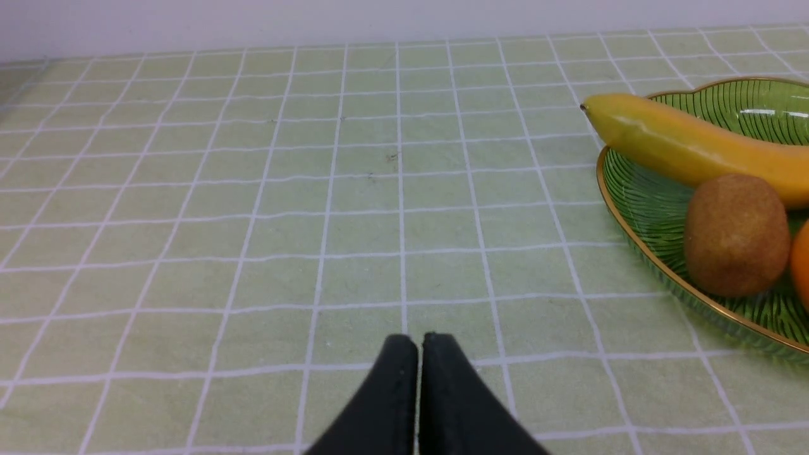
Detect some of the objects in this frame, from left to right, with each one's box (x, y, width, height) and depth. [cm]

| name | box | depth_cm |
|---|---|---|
| yellow banana | [580, 93, 229, 116] | 32.2 |
| green bowl | [597, 78, 212, 286] | 35.3 |

